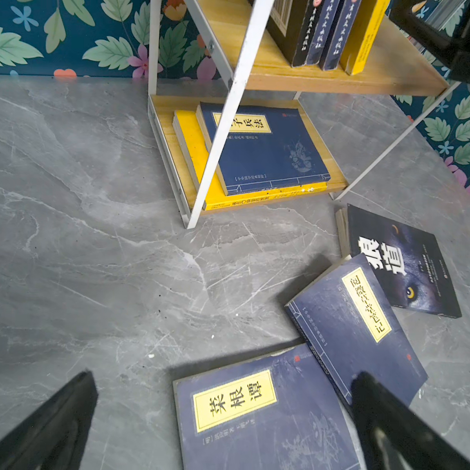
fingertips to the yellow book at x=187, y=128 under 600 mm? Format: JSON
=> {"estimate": true}
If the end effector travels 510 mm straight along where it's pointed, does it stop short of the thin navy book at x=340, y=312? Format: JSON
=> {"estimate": false}
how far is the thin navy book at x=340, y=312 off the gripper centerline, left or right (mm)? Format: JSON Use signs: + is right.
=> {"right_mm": 150}
